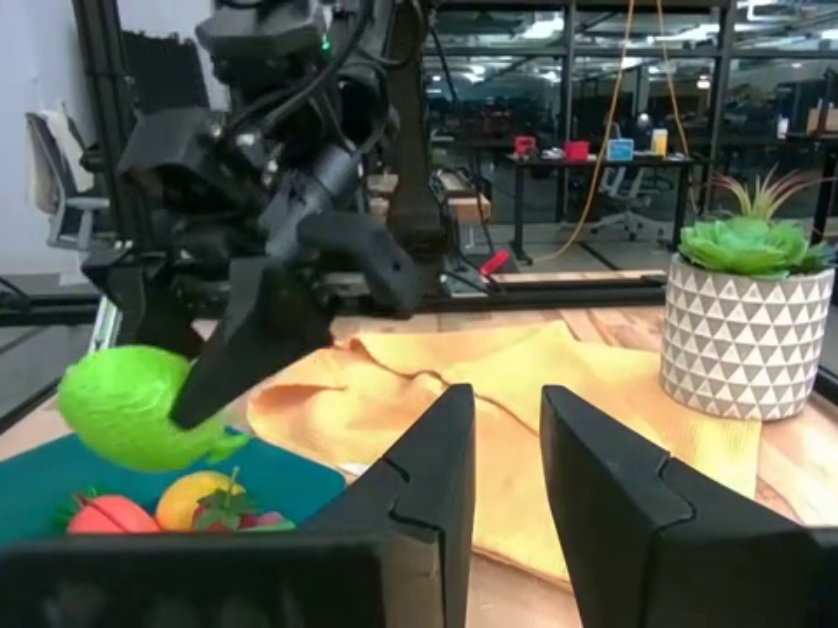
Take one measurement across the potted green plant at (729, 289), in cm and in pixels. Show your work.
Actual span ≈ 12.5 cm
Opposite edges: (670, 281), (829, 303)
Span in the image = √((829 − 670)² + (303 − 281)²) = 161 px
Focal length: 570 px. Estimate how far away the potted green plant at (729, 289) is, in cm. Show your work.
Distance from the camera = focal length × actual span ÷ span in the image = 570 × 12.5 ÷ 161 = 44.3 cm
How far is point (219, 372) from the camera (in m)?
0.24
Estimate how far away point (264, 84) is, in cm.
28.2
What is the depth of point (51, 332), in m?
0.72
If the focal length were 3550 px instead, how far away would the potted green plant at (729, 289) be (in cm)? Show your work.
Distance from the camera = focal length × actual span ÷ span in the image = 3550 × 12.5 ÷ 161 = 275.6 cm
